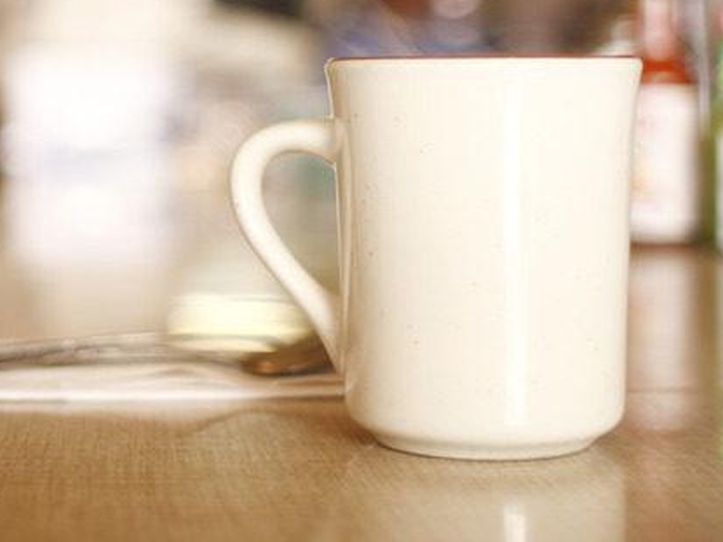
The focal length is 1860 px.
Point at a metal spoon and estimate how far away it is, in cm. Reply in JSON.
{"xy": [133, 351], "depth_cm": 60.5}
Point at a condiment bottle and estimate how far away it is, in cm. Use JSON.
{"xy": [664, 107], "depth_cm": 85.8}
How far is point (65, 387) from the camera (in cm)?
57.8
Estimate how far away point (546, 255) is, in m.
0.517
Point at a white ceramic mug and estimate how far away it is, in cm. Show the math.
Pixel: (469, 246)
Edge pixels: (434, 58), (507, 459)
Apparent span = √((507 − 434)² + (459 − 58)²) = 408 px
Real span ≈ 11.4 cm
Distance = focal length × real span / apparent span = 1860 × 11.4 / 408 = 52.0 cm
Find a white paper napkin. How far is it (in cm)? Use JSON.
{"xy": [53, 382], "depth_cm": 58.3}
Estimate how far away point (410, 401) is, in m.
0.519
